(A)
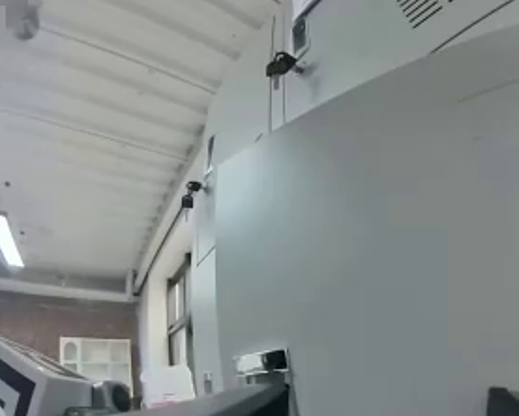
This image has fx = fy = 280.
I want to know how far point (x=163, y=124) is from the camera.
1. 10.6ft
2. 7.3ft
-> 2.
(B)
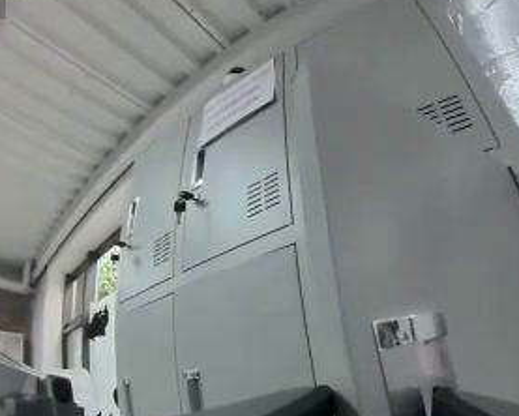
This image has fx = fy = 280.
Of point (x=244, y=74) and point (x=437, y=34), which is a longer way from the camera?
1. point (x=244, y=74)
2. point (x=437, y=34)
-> 1.
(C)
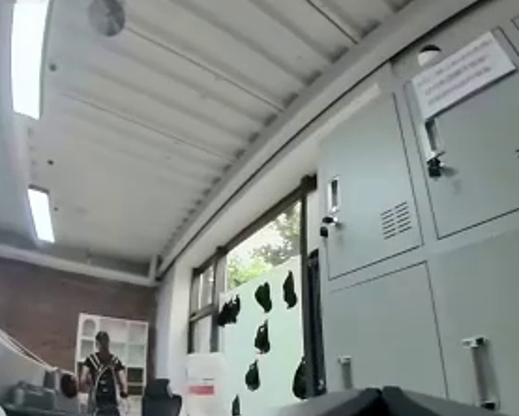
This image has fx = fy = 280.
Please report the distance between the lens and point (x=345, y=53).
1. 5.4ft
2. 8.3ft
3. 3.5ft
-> 1.
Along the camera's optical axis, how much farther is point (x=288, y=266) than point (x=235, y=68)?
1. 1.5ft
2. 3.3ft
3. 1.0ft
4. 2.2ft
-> 3.
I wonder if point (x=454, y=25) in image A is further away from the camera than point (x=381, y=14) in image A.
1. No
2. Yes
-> 1.
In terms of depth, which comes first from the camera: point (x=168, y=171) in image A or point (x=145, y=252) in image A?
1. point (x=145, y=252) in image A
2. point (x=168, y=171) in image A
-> 2.
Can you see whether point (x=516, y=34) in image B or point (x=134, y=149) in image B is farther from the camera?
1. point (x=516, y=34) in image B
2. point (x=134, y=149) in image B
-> 2.
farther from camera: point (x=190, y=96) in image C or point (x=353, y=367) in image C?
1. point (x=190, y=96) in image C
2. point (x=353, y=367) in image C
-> 1.
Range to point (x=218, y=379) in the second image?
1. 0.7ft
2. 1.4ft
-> 2.
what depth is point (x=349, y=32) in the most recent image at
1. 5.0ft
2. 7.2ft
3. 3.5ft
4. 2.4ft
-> 1.
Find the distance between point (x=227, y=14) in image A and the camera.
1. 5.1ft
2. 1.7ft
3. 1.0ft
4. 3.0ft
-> 1.
